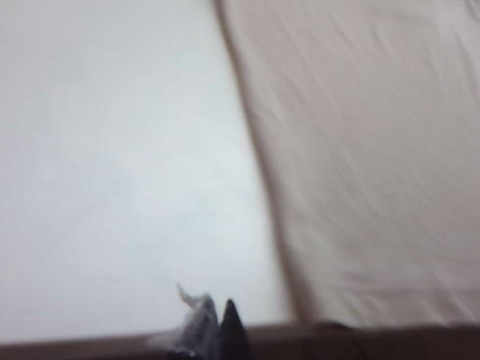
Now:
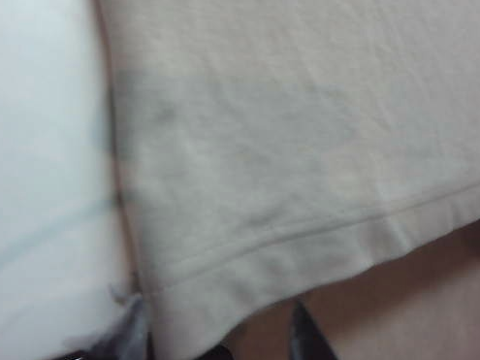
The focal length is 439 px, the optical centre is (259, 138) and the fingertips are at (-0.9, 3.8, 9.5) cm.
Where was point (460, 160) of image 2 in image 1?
out of view
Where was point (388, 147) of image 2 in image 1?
[441, 255]
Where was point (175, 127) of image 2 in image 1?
[306, 225]
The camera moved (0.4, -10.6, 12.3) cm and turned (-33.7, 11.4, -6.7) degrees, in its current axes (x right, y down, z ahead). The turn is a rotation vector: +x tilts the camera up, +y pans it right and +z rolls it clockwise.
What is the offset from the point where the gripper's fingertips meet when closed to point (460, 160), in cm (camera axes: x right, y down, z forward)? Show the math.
In image 1: out of view, so can't triangulate
Depth ≈ 24.2 cm
Right of the camera = (x - centre x) * depth / focal length = (460 - 259) * 24.2 / 439 = 11.1 cm
Down from the camera = (y - centre y) * depth / focal length = (160 - 138) * 24.2 / 439 = 1.2 cm
From the fingertips = (right, down, depth) - fingertips = (11.1, 1.2, 24.2) - (-0.9, 3.8, 9.5) = (12.0, -2.6, 14.7) cm
If I closed now, would that point be between the fingertips? no
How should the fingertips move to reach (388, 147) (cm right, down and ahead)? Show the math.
In image 1: (441, 255)
Lens distortion: small
Corrected for the turn = (441, 255) rotated by (33.7, -11.4, 6.7) degrees = (346, 4)
Disparity in y = 4 - 147 = -143 px
Pixels from centre = 4 - 138 = -134 px
Depth = (focal length * move down - pixels from centre * move ahead) / disparity = (439 * (-10.6) - (-134) * 12.3) / (-143) = (-4653.4 - (-1648.2)) / (-143) = -3005.2 / (-143) = 21.0 cm
Right of the camera = (x - centre x) * depth / focal length = (388 - 259) * 21.0 / 439 = 6.2 cm
Down from the camera = (y - centre y) * depth / focal length = (147 - 138) * 21.0 / 439 = 0.4 cm
From the fingertips = (right, down, depth) - fingertips = (6.2, 0.4, 21.0) - (-0.9, 3.8, 9.5) = (7.1, -3.4, 11.5) cm
If I closed now, would that point be between the fingertips? no
